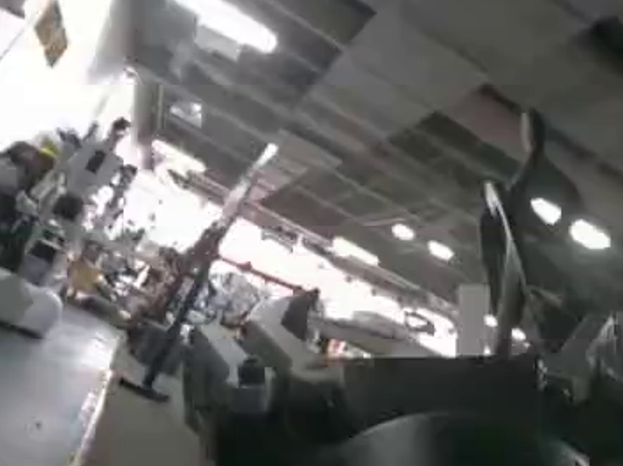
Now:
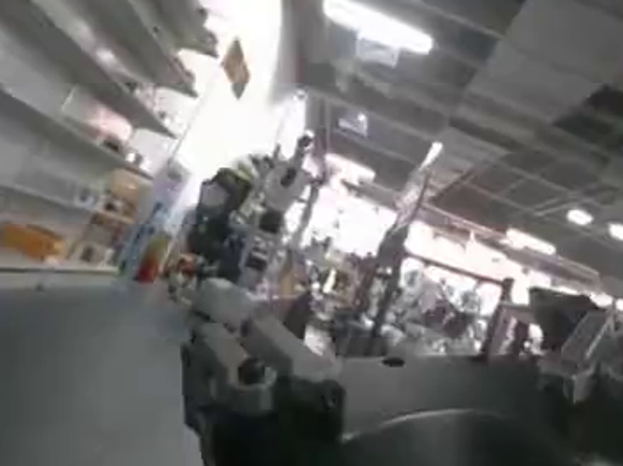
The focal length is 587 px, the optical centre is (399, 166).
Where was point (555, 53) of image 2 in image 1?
[392, 74]
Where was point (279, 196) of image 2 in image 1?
[81, 181]
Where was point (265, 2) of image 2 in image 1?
out of view
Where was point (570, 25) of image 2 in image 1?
[409, 50]
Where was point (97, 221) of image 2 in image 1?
out of view
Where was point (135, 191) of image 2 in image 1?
out of view
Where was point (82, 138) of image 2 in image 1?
out of view
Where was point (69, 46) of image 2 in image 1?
out of view
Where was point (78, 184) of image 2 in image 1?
out of view
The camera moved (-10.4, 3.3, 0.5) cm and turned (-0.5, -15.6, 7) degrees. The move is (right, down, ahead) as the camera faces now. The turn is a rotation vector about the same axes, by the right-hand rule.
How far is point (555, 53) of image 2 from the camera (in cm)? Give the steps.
In image 1: (392, 74)
Lens distortion: small
Without the rotation = (392, 74) rotated by (0.5, 15.6, -7) degrees = (543, 57)
Parallax in x = 543 - 555 = -12 px
Pixels from centre = 543 - 399 = 144 px
Depth = (focal length · move right - pixels from centre · move ahead) / parallax = (587 · (-10.4) - 144 · 0.5) / (-12) = (-6104.8 - 72) / (-12) = -6176.8 / (-12) = 514.7 cm
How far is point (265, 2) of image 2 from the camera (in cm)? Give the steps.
In image 1: out of view, so can't triangulate
Depth ≈ 601.4 cm
